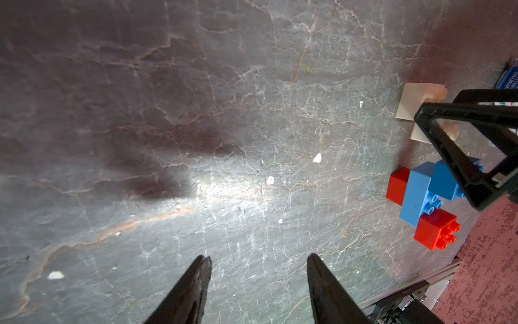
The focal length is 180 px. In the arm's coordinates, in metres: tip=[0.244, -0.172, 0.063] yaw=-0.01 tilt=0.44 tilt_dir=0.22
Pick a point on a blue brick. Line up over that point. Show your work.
Blue brick: pixel (421, 201)
Spot straight below the gripper: (228, 208)
Gap right in the picture ≈ 0.201 m
Gap up in the picture ≈ -0.029 m, ignoring height (the point only appears above the landing spot because of the viewpoint)
Picture right, in the arm's axes = (cos(yaw), sin(yaw)) = (cos(-0.01), sin(-0.01)) = (1.000, -0.010)
Picture up, in the arm's axes = (-sin(yaw), cos(yaw)) = (0.010, 1.000)
Move = gap right × picture right + gap up × picture up = 0.201 × (1.000, -0.010) + (-0.029) × (0.010, 1.000) = (0.201, -0.031) m
Target = tip + move = (0.244, -0.172) + (0.201, -0.031) = (0.445, -0.203) m
Distance to move = √(0.201² + (-0.031)²) = 0.203 m
Already lined up (within 0.02 m)? 0.203 ≥ 0.02, so no
